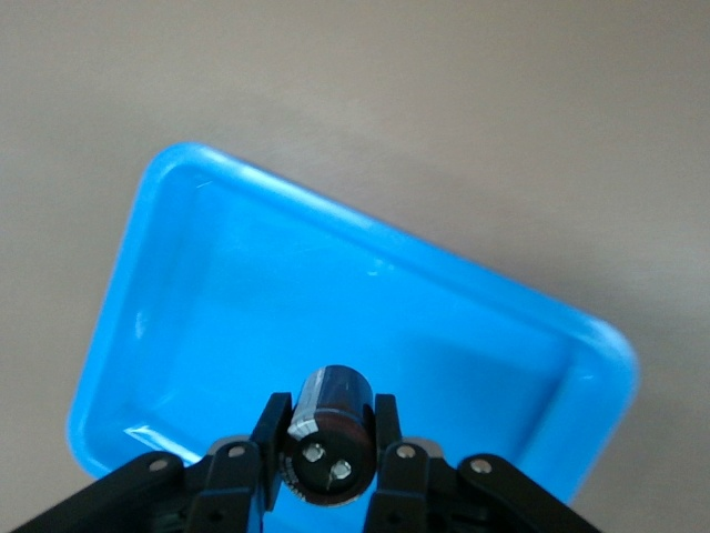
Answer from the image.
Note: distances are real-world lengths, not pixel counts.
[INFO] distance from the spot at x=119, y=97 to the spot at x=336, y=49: 16.7 cm
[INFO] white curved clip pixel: No white curved clip in view
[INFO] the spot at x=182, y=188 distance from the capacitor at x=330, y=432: 23.8 cm
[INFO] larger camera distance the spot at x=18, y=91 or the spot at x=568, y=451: The spot at x=18, y=91
